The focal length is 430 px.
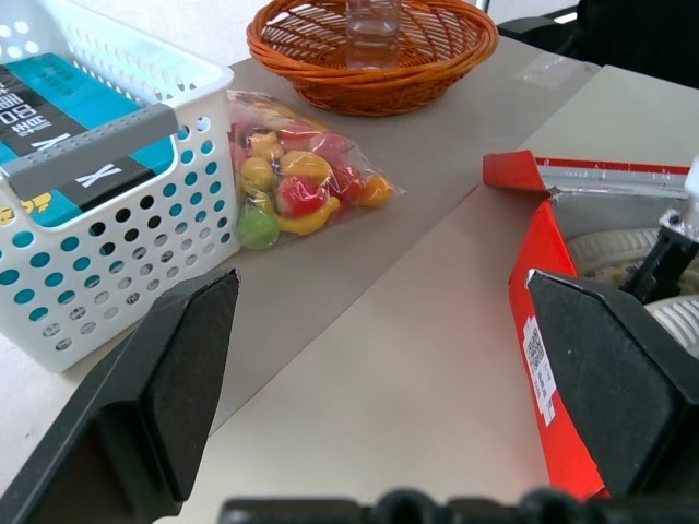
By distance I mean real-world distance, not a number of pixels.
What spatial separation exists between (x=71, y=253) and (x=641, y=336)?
236 mm

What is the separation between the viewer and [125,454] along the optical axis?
0.061 metres

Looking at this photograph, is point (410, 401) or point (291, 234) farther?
point (291, 234)

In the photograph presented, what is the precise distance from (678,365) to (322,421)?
18.6cm

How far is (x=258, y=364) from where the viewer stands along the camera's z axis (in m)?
0.248

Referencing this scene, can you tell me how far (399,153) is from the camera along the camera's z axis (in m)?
0.402

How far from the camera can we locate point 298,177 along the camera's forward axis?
311 millimetres

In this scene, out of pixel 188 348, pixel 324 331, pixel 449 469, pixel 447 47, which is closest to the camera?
pixel 188 348

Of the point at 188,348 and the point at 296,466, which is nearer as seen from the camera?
the point at 188,348

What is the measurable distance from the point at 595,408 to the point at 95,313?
0.836 ft

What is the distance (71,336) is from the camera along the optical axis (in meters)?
0.242

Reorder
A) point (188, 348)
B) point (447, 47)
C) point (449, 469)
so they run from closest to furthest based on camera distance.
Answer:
point (188, 348) < point (449, 469) < point (447, 47)

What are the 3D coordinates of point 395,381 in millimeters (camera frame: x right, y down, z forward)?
(26, 66, 241)

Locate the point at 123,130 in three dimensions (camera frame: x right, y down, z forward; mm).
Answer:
(-100, -59, 189)

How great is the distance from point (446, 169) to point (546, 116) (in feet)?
0.510

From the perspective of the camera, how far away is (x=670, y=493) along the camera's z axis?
0.062 metres

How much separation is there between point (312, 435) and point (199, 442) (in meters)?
0.155

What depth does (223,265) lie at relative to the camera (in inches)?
12.00

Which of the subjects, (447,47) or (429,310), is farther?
(447,47)

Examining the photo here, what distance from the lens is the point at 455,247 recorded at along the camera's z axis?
0.315m

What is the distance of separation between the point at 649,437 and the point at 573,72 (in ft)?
1.887

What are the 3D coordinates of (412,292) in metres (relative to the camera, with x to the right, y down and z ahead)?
(0.041, 0.019, 0.287)

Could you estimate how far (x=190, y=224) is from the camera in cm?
26.1
